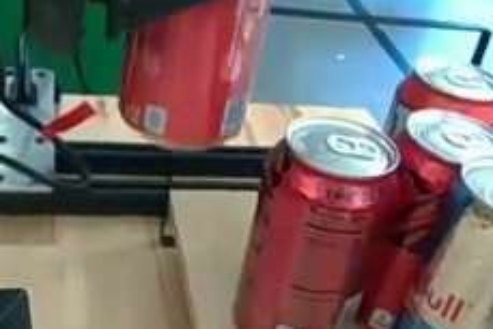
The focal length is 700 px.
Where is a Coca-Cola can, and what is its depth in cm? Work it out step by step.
Pixel: (332, 162)
Edges: (252, 224), (363, 250)
Size in pixels = sqrt((363 - 252)^2 + (250 - 224)^2) = 114 px
Real size: about 5.6 cm
Distance from the camera = focal length * real size / size in pixels = 700 * 5.6 / 114 = 34.4 cm
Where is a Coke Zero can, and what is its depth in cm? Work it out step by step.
Pixel: (442, 138)
Edges: (361, 280), (469, 119)
Size in pixels = sqrt((469 - 361)^2 + (280 - 119)^2) = 194 px
Real size: about 10.2 cm
Distance from the camera = focal length * real size / size in pixels = 700 * 10.2 / 194 = 36.8 cm
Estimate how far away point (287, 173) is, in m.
0.319
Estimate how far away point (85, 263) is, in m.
0.482
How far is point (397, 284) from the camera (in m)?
0.365
